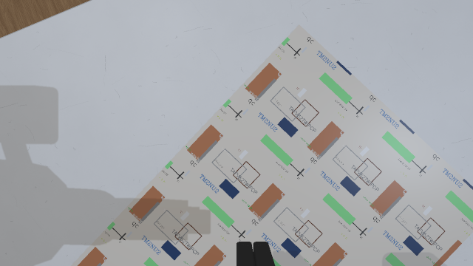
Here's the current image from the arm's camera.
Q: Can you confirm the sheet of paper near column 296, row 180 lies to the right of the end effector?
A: Yes.
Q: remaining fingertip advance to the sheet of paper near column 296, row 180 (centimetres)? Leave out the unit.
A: 6.1
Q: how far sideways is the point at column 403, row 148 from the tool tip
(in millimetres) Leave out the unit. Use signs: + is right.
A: 122
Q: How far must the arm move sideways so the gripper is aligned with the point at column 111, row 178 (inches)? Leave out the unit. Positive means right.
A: -4.3
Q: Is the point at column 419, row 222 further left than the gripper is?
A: No.
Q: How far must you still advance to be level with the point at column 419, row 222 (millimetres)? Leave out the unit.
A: 58
